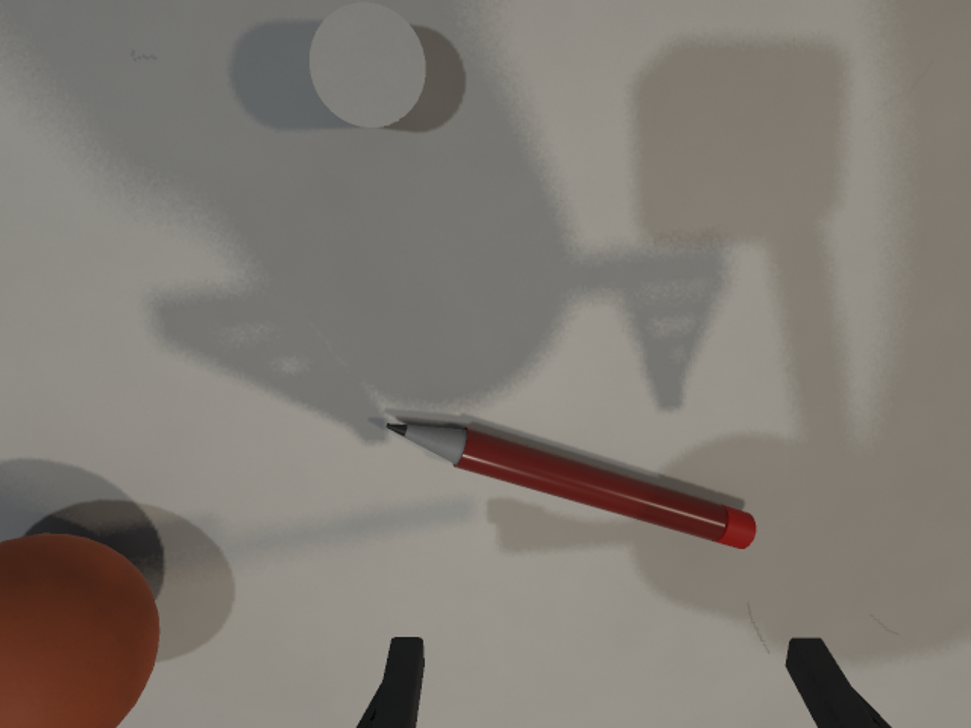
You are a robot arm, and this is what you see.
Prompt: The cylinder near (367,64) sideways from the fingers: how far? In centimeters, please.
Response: Left: 5 cm.

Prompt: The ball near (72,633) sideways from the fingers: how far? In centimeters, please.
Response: Left: 12 cm.

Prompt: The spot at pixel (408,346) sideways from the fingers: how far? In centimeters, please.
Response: Left: 5 cm.

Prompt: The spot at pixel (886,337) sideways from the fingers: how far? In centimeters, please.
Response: Right: 9 cm.

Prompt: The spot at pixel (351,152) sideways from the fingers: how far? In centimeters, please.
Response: Left: 6 cm.

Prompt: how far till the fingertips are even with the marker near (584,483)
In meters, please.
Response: Around 0.06 m.

